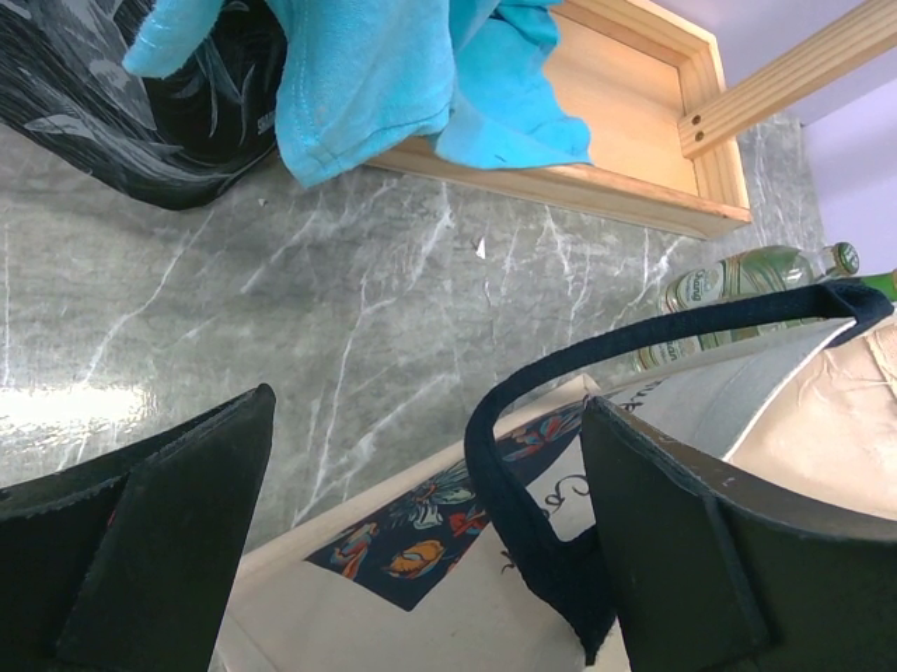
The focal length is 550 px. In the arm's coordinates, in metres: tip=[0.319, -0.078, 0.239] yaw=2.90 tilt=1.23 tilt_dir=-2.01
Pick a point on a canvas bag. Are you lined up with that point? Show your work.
Canvas bag: at (297, 616)
Where the gripper would land if it went straight down: (253, 459)
Offset right in the image ≈ 0.009 m
Offset up in the image ≈ -0.076 m
Image right, in the arm's axes = (cos(yaw), sin(yaw)) = (cos(2.90), sin(2.90)) = (-0.971, 0.239)
Image up, in the arm's axes = (-sin(yaw), cos(yaw)) = (-0.239, -0.971)
Move = offset right * image right + offset up * image up = 0.009 * (-0.971, 0.239) + (-0.076) * (-0.239, -0.971) = (0.009, 0.076) m
Target = tip + move = (0.319, -0.078) + (0.009, 0.076) = (0.328, -0.002) m
Distance to move = sqrt(0.009^2 + 0.076^2) = 0.077 m
Lined up (within 0.02 m)? 0.077 >= 0.02, so no
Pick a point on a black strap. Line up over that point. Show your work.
Black strap: at (562, 570)
Where the gripper would land if it went straight down: (253, 459)
Offset right in the image ≈ 0.031 m
Offset up in the image ≈ -0.042 m
Image right, in the arm's axes = (cos(yaw), sin(yaw)) = (cos(2.90), sin(2.90)) = (-0.971, 0.239)
Image up, in the arm's axes = (-sin(yaw), cos(yaw)) = (-0.239, -0.971)
Move = offset right * image right + offset up * image up = 0.031 * (-0.971, 0.239) + (-0.042) * (-0.239, -0.971) = (-0.020, 0.048) m
Target = tip + move = (0.319, -0.078) + (-0.020, 0.048) = (0.299, -0.030) m
Distance to move = sqrt((-0.020)^2 + 0.048^2) = 0.052 m
Lined up to begin with (within 0.02 m)? 0.052 >= 0.02, so no
